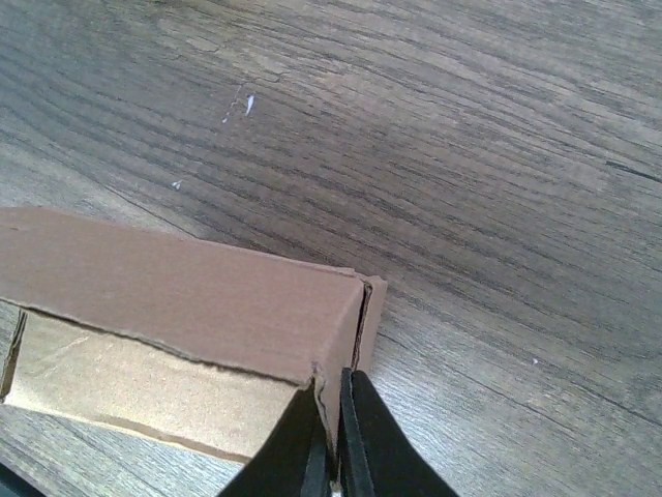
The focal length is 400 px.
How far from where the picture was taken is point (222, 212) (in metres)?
0.231

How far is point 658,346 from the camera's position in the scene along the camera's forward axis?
18.2 centimetres

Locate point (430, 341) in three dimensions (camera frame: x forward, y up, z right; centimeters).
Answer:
(20.2, -4.7, 5.1)

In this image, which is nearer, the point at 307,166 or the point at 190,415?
the point at 190,415

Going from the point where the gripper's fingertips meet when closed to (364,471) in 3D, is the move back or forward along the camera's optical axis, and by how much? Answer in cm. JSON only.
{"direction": "back", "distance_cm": 3.7}

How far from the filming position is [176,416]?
4.40 inches

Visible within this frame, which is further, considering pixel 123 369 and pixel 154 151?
pixel 154 151

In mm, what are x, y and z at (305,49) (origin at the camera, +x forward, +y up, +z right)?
(229, 114, -13)

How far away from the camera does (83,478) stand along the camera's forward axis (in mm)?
234

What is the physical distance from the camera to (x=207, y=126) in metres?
0.238

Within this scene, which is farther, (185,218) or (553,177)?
(185,218)

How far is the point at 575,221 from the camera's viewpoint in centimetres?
19.4

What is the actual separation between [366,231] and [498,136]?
82 millimetres

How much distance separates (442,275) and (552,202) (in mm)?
64

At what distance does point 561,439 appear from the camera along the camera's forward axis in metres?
0.187

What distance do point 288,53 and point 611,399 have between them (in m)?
0.243

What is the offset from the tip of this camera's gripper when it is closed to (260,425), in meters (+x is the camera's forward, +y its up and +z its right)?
(0.012, -0.013, -0.020)

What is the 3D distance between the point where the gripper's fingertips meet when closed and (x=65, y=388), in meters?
0.083

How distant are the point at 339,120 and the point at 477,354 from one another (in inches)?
5.57

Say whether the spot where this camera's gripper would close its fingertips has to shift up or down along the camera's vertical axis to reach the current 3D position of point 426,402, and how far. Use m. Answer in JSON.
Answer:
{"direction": "down", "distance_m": 0.042}

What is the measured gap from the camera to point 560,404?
18.8cm

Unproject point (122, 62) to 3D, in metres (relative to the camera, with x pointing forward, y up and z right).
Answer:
(0.254, 0.118, -0.131)

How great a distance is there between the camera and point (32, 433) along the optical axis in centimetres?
24.3

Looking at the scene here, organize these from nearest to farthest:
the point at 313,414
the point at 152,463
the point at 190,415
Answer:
1. the point at 313,414
2. the point at 190,415
3. the point at 152,463

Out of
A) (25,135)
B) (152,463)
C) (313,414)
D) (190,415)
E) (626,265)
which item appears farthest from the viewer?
(25,135)

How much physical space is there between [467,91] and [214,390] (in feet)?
0.615
